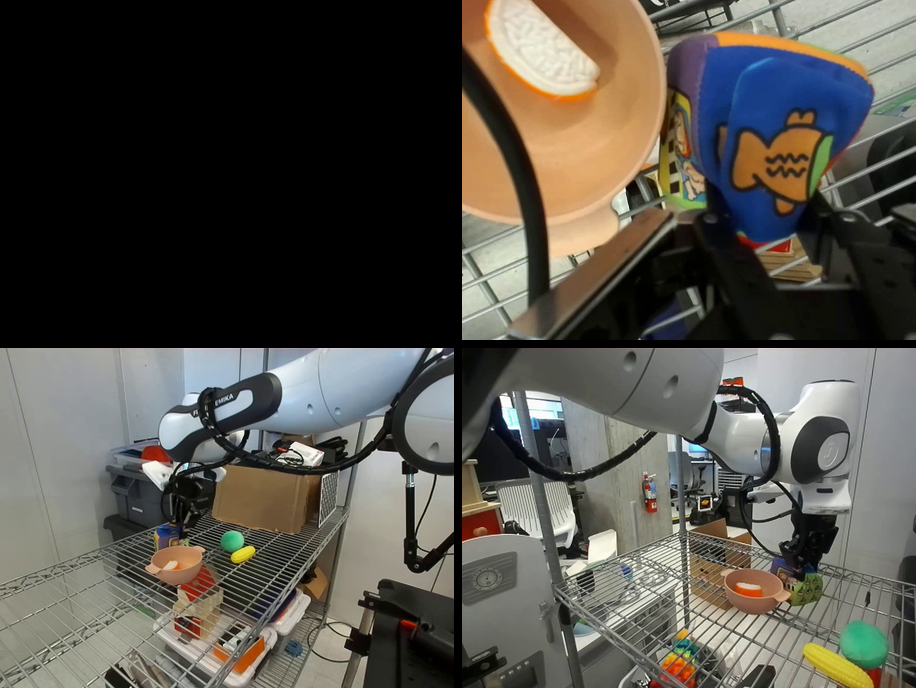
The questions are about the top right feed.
What gripper opening do I need for the orange slice near column 539, row 44?
Answer:
3.0 cm.
Which is at less depth: the orange slice near column 539, row 44 or the bowl near column 586, row 147?
Answer:
The orange slice.
